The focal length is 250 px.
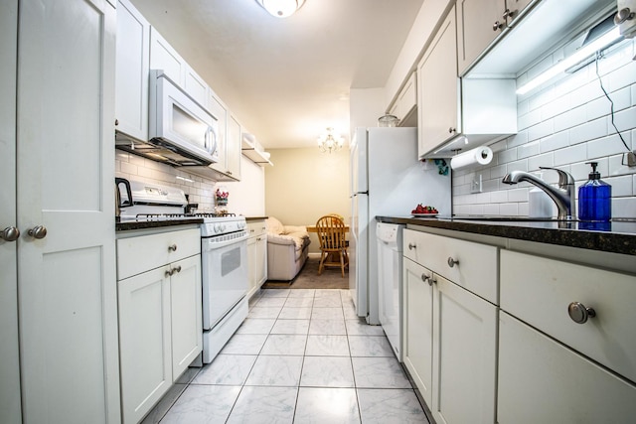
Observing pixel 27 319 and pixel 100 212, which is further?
pixel 100 212

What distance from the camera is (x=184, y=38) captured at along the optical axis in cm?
202

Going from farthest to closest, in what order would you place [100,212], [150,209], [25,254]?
[150,209] > [100,212] > [25,254]

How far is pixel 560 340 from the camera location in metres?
0.45

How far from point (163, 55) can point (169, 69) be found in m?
0.09

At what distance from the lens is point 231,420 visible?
1.13 meters

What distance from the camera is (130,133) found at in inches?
53.7

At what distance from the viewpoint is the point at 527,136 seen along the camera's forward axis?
1.27m

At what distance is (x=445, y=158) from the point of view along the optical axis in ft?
6.68

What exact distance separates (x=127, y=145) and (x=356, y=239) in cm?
187

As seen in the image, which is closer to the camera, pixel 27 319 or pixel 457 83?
pixel 27 319

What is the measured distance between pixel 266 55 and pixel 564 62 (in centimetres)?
212

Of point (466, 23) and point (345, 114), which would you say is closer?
point (466, 23)

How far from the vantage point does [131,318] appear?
962mm

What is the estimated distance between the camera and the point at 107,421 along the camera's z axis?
2.79 feet

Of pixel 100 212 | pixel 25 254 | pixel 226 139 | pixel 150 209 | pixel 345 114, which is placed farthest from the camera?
pixel 345 114

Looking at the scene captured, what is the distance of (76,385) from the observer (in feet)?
2.46

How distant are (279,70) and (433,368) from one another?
273 cm

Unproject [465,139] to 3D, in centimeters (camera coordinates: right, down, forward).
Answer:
(86, -42, 143)

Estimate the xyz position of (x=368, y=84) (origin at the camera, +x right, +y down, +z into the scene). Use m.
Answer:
(0.57, -1.45, 2.79)

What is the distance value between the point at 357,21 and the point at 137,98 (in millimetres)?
1623

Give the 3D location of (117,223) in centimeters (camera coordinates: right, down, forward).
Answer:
(-74, 4, 91)

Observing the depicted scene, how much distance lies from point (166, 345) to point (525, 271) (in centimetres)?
142
